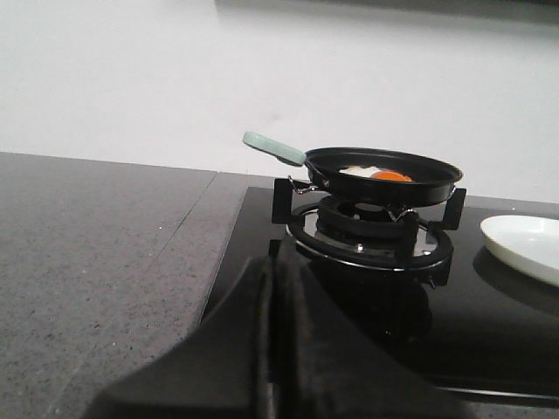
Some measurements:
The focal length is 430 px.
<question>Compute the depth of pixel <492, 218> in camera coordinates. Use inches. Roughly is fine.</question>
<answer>Looks like 20 inches.</answer>
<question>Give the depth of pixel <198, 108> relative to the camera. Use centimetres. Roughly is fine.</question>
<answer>Approximately 72 centimetres.</answer>
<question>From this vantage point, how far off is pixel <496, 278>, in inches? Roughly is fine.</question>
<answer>Its depth is about 16 inches.</answer>
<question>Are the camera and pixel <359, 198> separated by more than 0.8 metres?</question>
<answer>No.</answer>
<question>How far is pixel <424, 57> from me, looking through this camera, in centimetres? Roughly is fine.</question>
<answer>Its depth is about 69 centimetres.</answer>
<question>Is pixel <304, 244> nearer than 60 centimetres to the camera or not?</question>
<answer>Yes.</answer>
